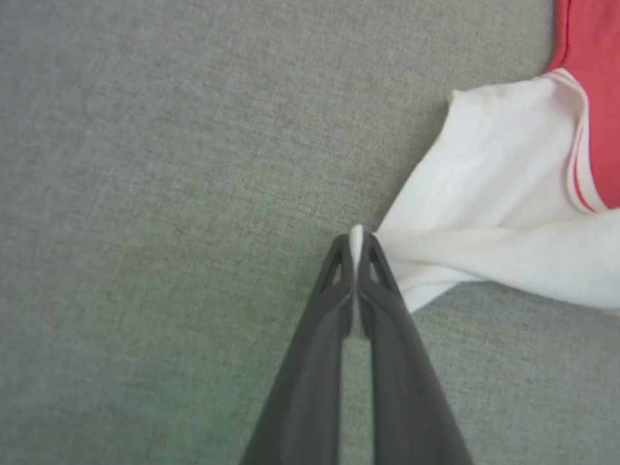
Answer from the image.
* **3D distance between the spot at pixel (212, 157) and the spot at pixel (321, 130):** 1.7 inches
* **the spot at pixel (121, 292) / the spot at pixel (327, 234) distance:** 2.8 inches
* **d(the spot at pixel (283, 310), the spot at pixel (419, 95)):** 4.2 inches
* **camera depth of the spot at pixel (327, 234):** 4.6 inches
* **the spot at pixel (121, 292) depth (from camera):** 4.3 inches
